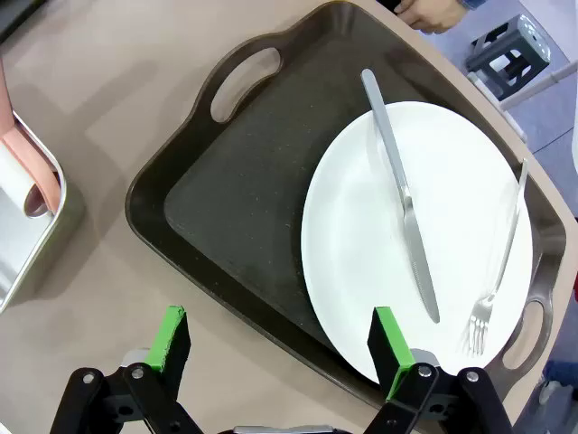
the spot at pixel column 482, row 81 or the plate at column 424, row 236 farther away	spot at pixel column 482, row 81
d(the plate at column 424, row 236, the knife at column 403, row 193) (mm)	45
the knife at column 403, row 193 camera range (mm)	257
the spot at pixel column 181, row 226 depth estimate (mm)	235
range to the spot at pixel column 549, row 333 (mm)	280
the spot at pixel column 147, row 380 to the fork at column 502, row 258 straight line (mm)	327
